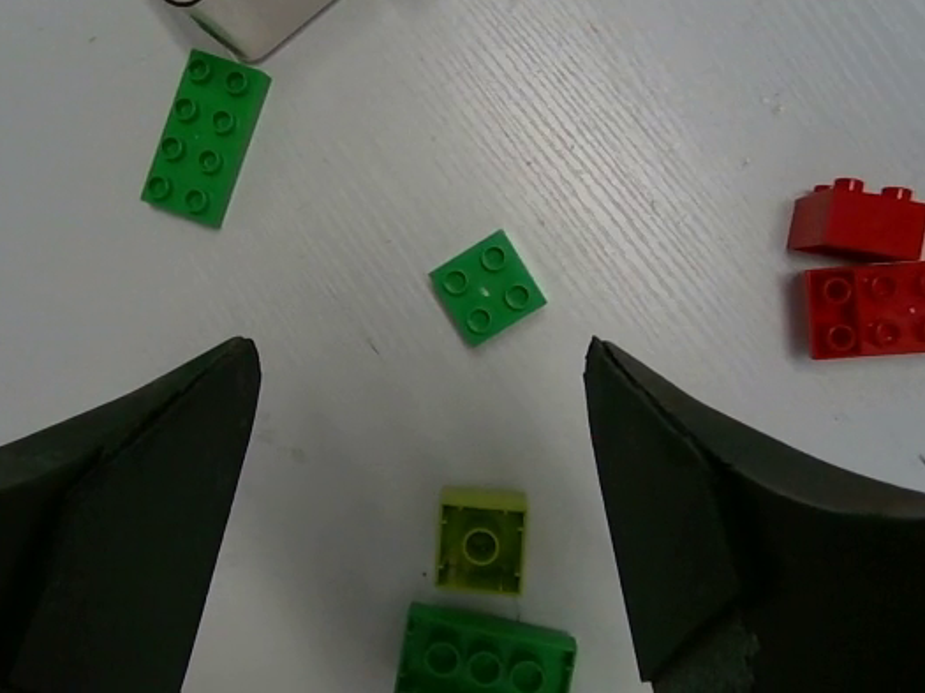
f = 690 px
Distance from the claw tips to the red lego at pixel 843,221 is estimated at 16.0 cm.
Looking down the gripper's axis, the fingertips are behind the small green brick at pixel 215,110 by 13.5 cm.
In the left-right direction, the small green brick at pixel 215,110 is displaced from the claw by 8.4 cm to the left.
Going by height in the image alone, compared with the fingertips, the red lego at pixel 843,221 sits higher.
